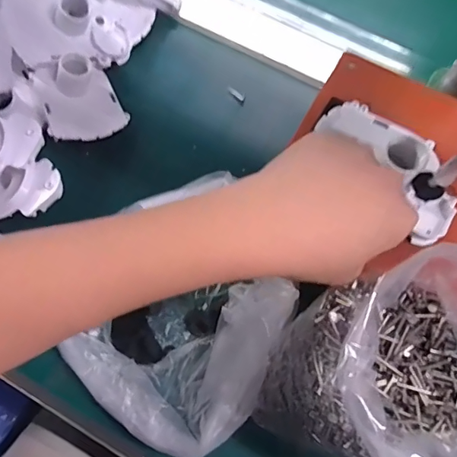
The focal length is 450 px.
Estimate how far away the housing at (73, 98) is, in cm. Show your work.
Endpoints: (62, 56), (101, 139)
Actual size ~ 7.8 cm
Size in pixels = sqrt((101 - 62)**2 + (139 - 56)**2) = 92 px
Distance from the camera = focal length * actual size / size in pixels = 450 * 7.8 / 92 = 38.2 cm
